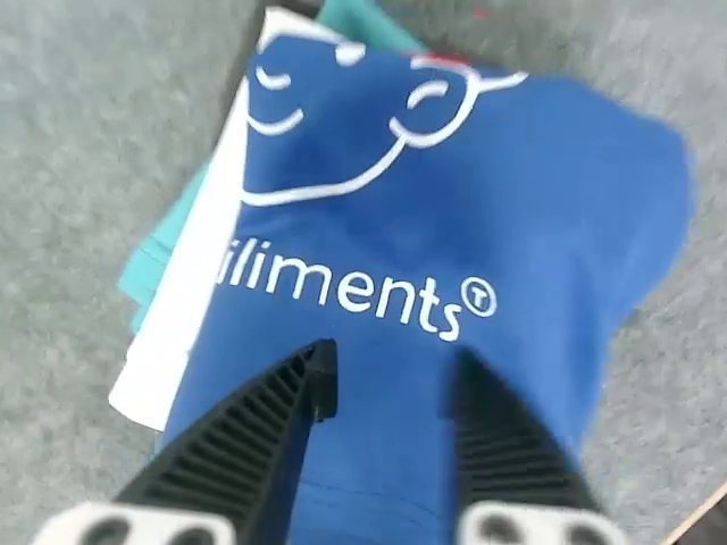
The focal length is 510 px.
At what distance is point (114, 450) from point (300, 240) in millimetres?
169

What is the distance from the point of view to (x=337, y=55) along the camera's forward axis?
20.6 centimetres

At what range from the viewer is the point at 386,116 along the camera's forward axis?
204 mm

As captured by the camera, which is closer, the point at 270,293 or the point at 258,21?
the point at 270,293

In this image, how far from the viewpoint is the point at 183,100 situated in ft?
0.838

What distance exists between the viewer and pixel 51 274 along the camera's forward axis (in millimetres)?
263

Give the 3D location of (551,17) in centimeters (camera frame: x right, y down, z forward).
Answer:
(8.6, -12.4, 24.9)

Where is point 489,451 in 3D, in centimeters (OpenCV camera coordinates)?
(2.1, 3.3, 9.4)

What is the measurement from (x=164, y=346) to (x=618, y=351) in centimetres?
21.3

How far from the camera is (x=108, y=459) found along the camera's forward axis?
0.882 feet

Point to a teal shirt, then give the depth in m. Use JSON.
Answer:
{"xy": [155, 244], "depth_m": 0.221}

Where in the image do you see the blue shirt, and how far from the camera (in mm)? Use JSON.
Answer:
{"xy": [478, 192], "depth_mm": 196}

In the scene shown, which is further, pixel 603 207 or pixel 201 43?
pixel 201 43

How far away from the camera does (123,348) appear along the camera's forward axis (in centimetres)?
26.5

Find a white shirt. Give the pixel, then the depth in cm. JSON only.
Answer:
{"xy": [189, 318], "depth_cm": 20.1}

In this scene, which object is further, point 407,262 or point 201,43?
point 201,43

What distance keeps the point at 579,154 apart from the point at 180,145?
7.36 inches

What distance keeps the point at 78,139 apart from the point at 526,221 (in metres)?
0.221

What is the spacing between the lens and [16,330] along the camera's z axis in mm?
266

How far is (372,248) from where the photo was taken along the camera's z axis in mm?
191
